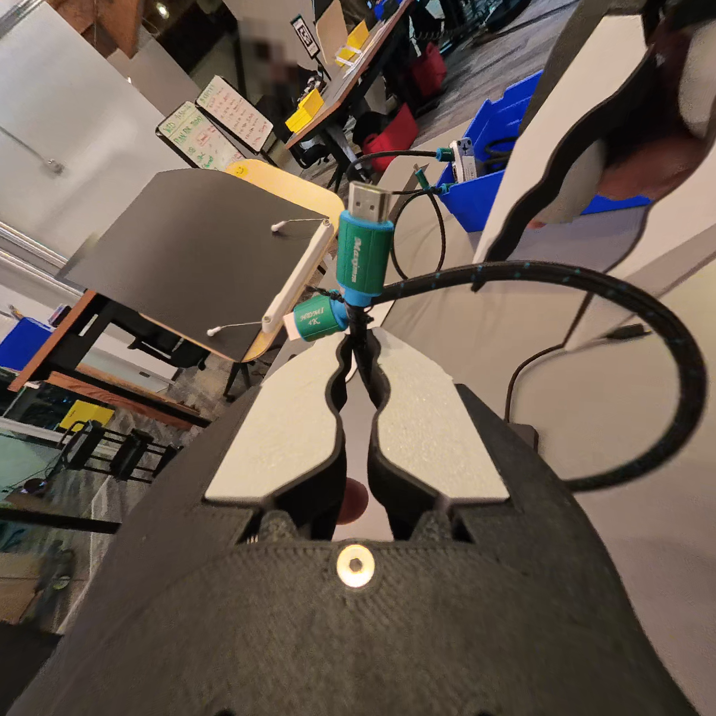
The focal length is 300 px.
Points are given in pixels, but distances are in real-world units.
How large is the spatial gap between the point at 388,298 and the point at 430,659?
101mm

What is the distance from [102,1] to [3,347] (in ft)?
23.070

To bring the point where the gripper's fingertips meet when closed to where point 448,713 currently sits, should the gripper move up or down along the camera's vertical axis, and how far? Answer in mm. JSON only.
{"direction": "down", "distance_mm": 53}

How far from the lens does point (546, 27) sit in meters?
2.199

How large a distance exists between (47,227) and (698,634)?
16.359 ft

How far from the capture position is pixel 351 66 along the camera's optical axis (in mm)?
2277

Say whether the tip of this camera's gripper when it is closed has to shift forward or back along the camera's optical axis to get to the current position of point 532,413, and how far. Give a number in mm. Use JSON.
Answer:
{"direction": "forward", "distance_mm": 177}

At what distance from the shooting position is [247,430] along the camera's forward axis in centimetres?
7.8

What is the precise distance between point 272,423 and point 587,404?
1.071 feet

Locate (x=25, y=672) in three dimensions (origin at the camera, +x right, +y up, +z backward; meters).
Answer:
(-0.769, -0.727, -0.695)

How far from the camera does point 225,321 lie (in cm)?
45.9

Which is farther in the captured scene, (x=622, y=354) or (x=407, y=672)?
(x=622, y=354)

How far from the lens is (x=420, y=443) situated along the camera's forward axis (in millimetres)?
74

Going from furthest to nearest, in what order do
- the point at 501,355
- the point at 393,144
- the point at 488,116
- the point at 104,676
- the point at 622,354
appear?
1. the point at 393,144
2. the point at 488,116
3. the point at 501,355
4. the point at 622,354
5. the point at 104,676

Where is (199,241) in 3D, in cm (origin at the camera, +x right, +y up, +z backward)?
(-26.5, 19.5, -50.4)

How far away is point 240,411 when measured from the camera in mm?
84

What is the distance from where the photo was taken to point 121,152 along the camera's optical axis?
3571 millimetres

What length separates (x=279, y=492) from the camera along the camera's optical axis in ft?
0.209

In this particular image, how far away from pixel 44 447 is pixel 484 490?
6.495m

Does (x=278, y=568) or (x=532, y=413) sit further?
(x=532, y=413)

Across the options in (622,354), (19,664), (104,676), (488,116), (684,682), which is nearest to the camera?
(104,676)

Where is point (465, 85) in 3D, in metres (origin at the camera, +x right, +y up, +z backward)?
(0.936, 2.369, -2.612)

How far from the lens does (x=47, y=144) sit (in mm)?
3207

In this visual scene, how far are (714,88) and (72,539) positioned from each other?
4.795m

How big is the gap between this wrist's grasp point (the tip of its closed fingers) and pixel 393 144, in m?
3.059

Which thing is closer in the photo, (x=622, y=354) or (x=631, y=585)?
(x=631, y=585)

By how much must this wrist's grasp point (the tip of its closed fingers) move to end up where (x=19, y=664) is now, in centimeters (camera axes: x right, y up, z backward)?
(-77.6, -71.5, -54.7)
